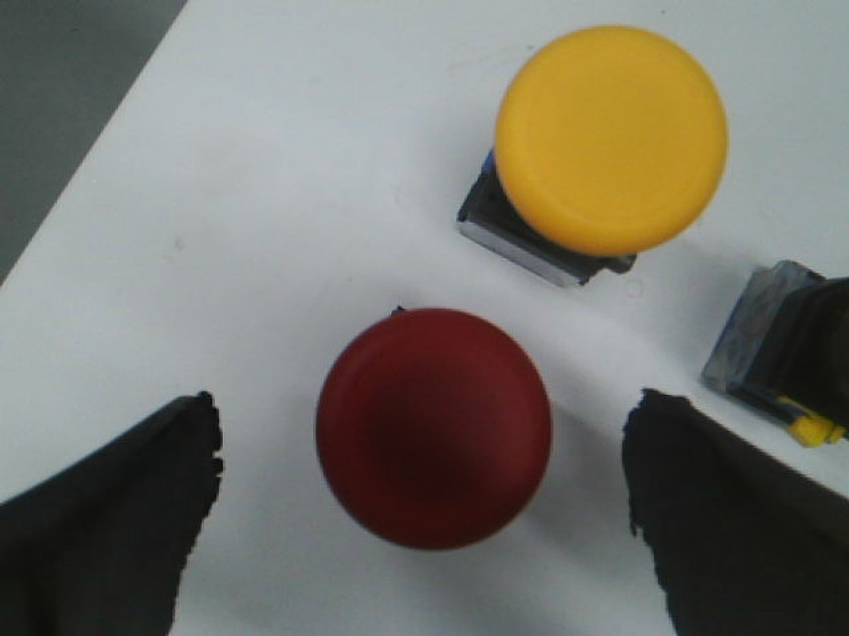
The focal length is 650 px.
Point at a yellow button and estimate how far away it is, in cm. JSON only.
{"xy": [612, 133], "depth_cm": 10.7}
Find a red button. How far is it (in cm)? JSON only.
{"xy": [434, 424], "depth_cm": 10.4}
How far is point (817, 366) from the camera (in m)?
0.142
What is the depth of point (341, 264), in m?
0.182
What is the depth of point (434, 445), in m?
0.104
